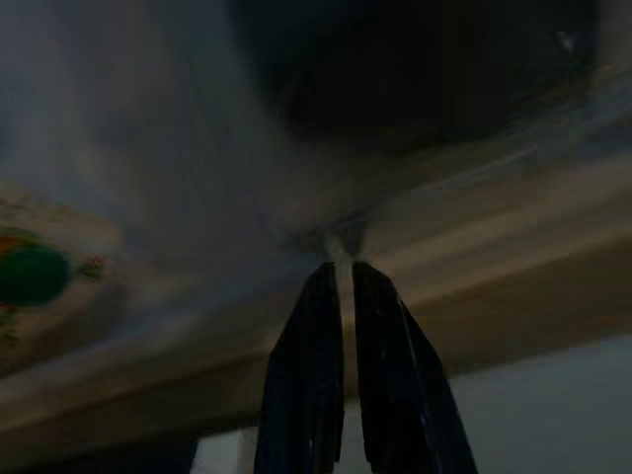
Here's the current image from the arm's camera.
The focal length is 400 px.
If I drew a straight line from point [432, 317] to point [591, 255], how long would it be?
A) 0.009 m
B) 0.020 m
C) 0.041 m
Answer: C
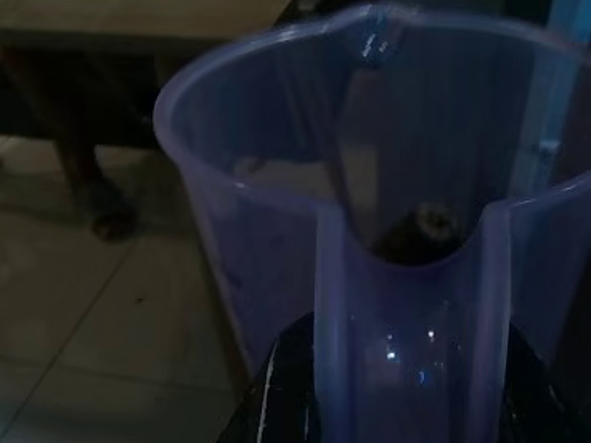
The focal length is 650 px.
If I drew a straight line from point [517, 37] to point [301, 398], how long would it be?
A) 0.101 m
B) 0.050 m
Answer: A
